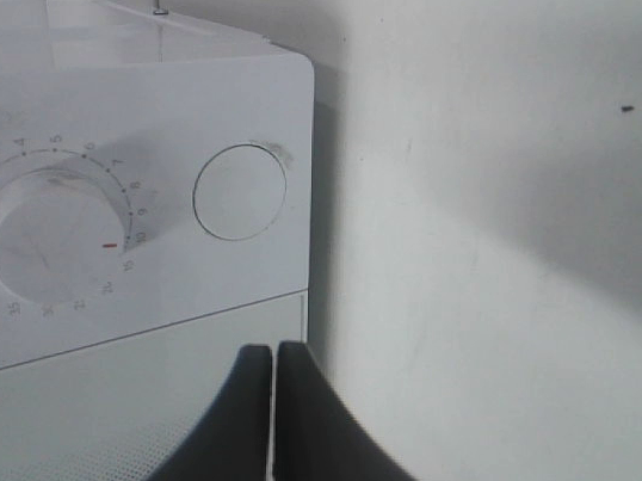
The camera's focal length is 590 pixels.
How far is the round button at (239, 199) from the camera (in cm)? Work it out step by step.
Physical size ≈ 3.4 cm
Edges: (239, 146), (239, 239)
Size in pixels = 239 - 146 = 93 px
Distance from the camera = focal length × physical size / size in pixels = 590 × 3.4 / 93 = 21.6 cm
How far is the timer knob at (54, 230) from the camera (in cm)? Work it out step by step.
Physical size ≈ 3.9 cm
Edges: (46, 170), (64, 301)
Size in pixels = √((64 - 46)² + (301 - 170)²) = 132 px
Distance from the camera = focal length × physical size / size in pixels = 590 × 3.9 / 132 = 17.4 cm
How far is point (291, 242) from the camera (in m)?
0.228
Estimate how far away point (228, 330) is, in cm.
23.1
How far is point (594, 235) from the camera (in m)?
0.138
